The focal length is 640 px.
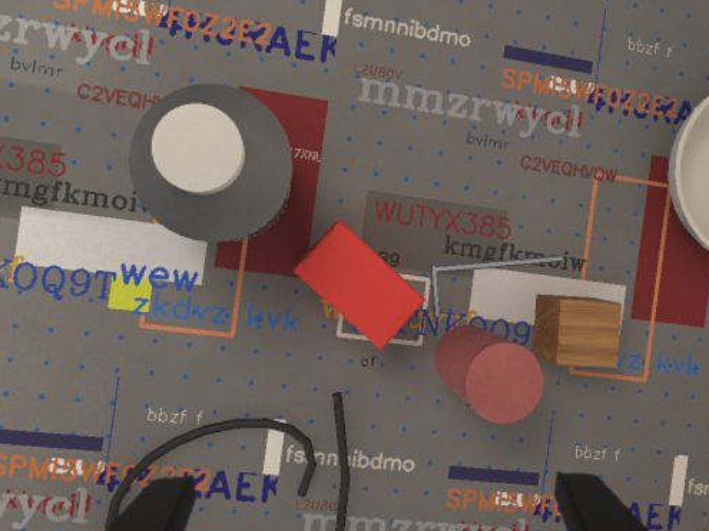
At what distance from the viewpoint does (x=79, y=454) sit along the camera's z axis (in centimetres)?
35.8

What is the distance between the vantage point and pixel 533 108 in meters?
0.377

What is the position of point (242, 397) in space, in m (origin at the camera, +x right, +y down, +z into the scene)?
(-0.063, 0.074, 0.366)

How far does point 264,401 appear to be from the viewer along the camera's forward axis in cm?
36.7

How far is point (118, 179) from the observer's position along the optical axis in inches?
13.92

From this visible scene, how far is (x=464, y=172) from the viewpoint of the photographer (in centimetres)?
37.4

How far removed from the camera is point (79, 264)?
35.3cm

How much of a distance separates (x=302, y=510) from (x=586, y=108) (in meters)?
0.293

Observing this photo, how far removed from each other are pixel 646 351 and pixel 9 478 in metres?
0.375

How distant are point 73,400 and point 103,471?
4.3cm

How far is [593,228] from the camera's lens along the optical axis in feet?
1.260

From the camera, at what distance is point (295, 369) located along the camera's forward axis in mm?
368

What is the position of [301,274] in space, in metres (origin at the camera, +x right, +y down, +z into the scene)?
(-0.027, 0.004, 0.323)
